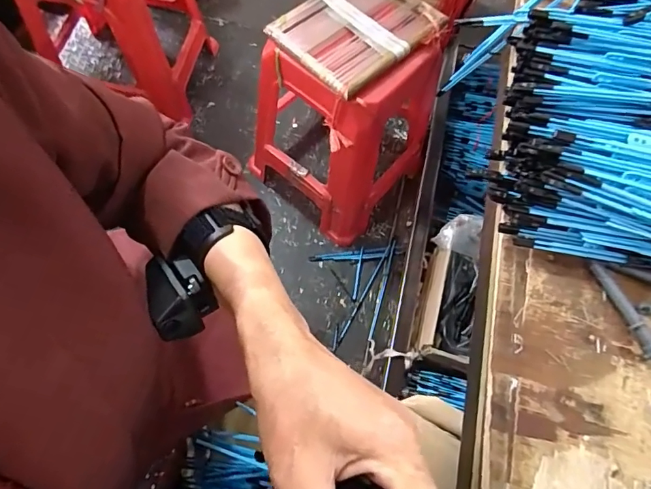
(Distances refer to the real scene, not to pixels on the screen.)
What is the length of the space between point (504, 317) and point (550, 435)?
0.303ft

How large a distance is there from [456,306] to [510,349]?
2.105ft

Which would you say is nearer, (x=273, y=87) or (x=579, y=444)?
(x=579, y=444)

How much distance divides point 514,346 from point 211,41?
58.69 inches

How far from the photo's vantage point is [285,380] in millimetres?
225

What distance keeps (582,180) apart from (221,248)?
0.934 ft

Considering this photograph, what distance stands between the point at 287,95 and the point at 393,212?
1.519ft

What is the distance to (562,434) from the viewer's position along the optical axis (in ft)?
1.188

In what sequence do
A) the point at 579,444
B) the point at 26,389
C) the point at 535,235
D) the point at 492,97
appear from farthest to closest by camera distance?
the point at 492,97
the point at 535,235
the point at 579,444
the point at 26,389

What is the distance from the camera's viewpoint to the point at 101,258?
0.238m

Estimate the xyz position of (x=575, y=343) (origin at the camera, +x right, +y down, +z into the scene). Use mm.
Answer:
(211, 82, 392)

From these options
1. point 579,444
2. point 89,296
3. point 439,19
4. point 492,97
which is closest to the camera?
point 89,296

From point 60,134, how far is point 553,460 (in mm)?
400

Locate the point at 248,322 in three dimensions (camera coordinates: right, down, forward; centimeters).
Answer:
(-4.2, 4.1, 24.9)

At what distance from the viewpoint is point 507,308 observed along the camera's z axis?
39.6 centimetres

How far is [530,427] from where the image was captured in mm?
362

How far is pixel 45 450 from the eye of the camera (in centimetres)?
19.8

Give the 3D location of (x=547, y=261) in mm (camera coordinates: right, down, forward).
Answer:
(201, 14, 417)

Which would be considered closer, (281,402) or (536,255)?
(281,402)

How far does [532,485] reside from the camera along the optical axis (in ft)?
1.140

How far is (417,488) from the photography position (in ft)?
0.639

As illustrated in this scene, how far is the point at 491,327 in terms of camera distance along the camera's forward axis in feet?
1.283

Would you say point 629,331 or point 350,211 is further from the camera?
point 350,211
